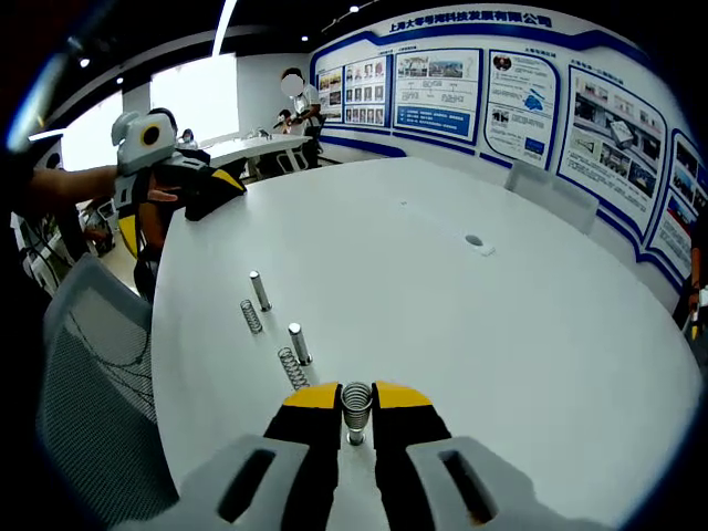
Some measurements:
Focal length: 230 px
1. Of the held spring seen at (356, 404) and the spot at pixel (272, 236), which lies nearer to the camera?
the held spring seen at (356, 404)
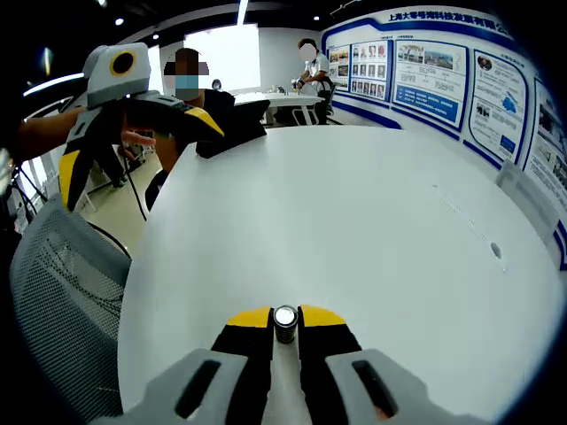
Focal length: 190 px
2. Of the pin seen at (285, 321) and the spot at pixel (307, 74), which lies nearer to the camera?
the pin seen at (285, 321)
